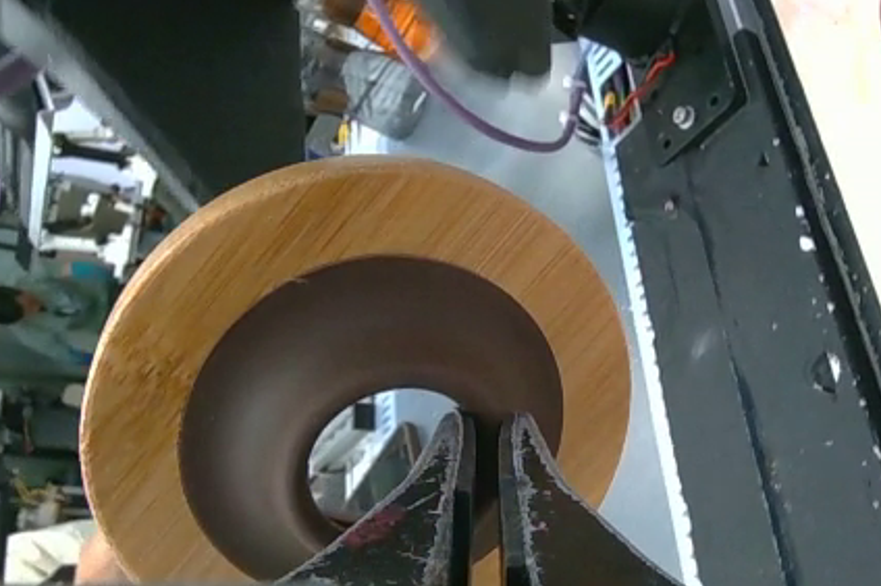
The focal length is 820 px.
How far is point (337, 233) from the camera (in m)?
0.132
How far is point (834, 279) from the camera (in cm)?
38.0
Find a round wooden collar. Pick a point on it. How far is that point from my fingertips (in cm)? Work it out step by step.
Where the fingertips would meet: at (492, 429), depth ≈ 14.9 cm
Round wooden collar: at (335, 281), depth ≈ 13.5 cm
Ahead = object depth − fingertip depth = 13.5 − 14.9 = -1.4 cm
Right of the fingertips ≈ -2.6 cm
Down from the fingertips ≈ -2.6 cm
Straight-line distance = √(ahead² + right² + down²) = √((-1.4)² + (-2.6)² + (-2.6)²) = 3.9 cm
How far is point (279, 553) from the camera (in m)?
0.144
